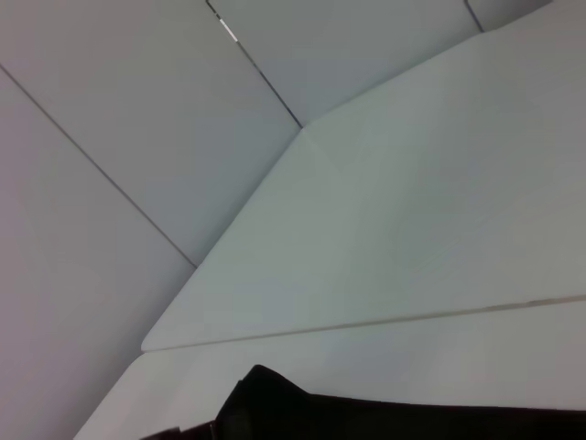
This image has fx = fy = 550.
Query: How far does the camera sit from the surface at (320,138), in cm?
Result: 100.6cm
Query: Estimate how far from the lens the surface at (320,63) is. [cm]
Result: 102.4cm
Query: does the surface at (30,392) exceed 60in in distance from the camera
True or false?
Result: false
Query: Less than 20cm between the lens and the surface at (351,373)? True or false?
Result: false
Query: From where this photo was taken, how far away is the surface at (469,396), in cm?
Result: 36.0cm
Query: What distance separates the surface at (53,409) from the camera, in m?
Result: 0.764m
